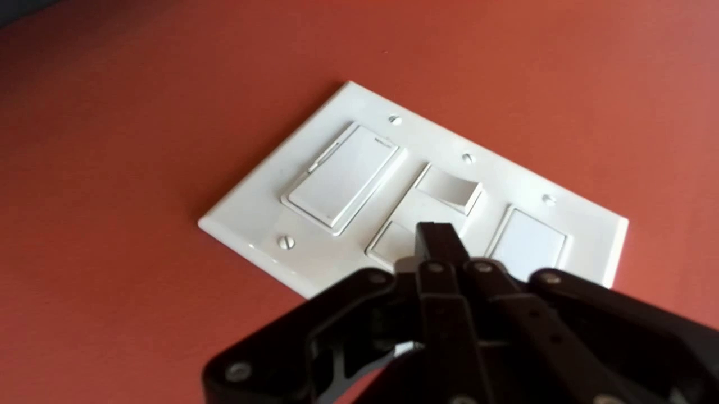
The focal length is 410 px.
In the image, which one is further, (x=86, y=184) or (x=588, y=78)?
(x=588, y=78)

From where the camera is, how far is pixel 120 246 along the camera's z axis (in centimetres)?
17.6

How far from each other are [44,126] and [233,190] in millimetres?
105

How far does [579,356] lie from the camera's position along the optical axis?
0.08 meters

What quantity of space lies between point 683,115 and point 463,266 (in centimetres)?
22.5

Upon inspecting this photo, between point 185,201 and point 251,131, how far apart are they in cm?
5.2

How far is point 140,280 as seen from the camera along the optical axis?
0.17m

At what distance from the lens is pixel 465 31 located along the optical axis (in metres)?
0.28

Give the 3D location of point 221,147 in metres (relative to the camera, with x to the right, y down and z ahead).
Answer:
(-0.071, -0.029, 0.210)

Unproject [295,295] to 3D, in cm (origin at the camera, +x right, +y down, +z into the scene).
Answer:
(-2.8, 3.9, 17.3)

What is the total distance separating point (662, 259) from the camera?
0.20 metres

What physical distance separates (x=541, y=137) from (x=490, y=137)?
0.100 feet

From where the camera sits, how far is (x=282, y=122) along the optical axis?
223mm

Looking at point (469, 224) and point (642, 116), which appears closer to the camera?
point (469, 224)

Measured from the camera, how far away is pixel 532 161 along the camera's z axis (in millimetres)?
227

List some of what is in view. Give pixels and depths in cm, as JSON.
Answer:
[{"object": "plain paddle", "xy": [528, 241], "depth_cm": 19.5}, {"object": "slider", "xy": [313, 168], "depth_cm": 19.9}, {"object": "pale wall plate", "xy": [253, 225], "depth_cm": 18.0}]

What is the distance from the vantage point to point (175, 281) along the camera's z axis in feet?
0.56

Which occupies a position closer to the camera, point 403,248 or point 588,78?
point 403,248
